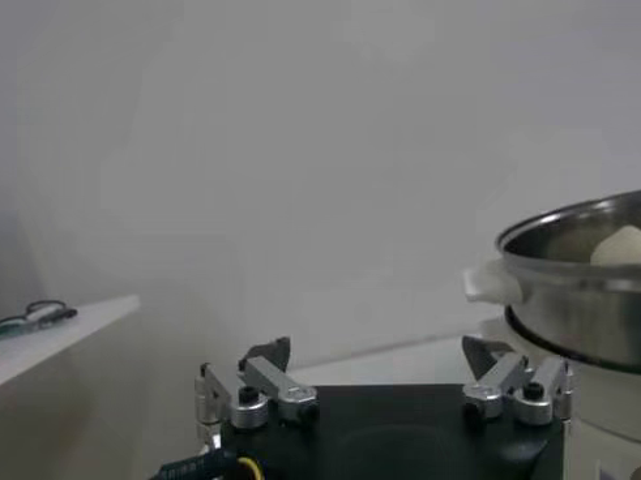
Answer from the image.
- the spot at (315, 261) camera depth (metres): 0.76
- measured depth of the spot at (133, 354) (metres): 0.83
- direct distance the spot at (75, 46)–the spot at (101, 304) (metres): 0.44
- the spot at (609, 317) compared to the spot at (290, 215), nearer: spot at (609, 317)
- sensor-to-spot at (92, 174) distance (metres): 0.79
- depth of the spot at (101, 304) (metres): 0.70
